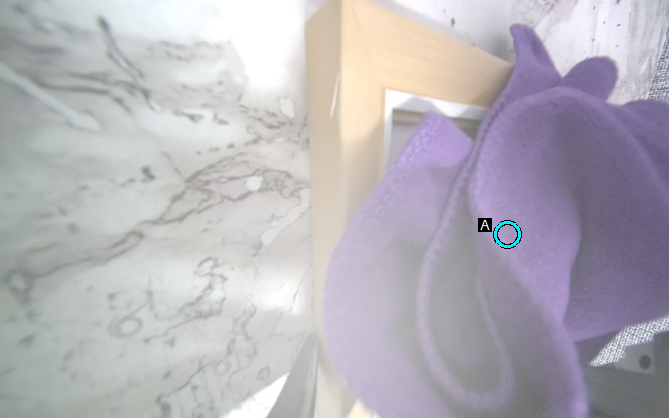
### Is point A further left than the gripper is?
No.

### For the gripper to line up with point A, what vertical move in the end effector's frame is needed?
Up by 47 mm.

